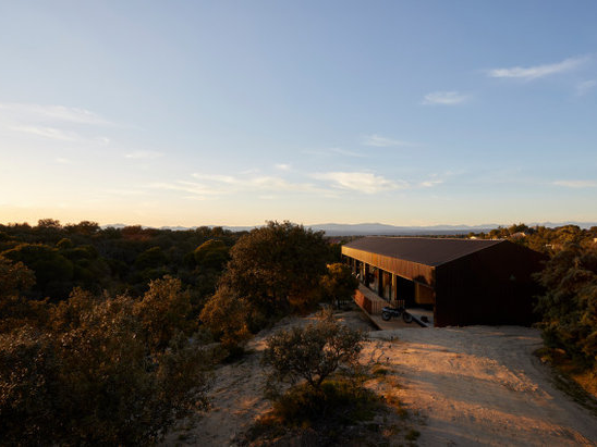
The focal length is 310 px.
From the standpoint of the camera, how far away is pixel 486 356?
1338 cm

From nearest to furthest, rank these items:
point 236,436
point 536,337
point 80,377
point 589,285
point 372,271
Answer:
1. point 80,377
2. point 236,436
3. point 589,285
4. point 536,337
5. point 372,271

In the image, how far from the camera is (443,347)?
14.5 m

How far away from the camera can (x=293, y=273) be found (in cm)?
2459

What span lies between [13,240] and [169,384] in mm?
37937

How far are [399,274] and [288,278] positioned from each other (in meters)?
8.36

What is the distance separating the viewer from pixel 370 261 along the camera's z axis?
2943 centimetres

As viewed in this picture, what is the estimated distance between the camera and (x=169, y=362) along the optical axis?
25.9 feet

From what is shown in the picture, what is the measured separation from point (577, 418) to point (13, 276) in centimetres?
2148

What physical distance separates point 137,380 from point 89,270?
30283 millimetres

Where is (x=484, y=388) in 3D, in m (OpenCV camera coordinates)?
(6.42, 5.75, 10.46)

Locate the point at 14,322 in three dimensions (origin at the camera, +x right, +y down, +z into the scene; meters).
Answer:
(-11.89, 4.19, 13.08)

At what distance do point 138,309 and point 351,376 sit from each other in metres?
9.46

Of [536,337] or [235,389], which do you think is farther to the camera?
[536,337]

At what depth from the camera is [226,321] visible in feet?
55.5

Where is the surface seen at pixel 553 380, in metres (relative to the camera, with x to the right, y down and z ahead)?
(9.59, 5.91, 11.32)

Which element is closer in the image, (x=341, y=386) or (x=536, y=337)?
(x=341, y=386)

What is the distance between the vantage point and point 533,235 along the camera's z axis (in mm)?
48767

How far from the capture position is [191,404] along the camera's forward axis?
7853mm

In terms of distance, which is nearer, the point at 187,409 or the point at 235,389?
the point at 187,409

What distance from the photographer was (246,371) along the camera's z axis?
15.4 metres

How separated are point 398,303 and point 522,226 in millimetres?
56132

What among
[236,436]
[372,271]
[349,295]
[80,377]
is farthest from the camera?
[372,271]
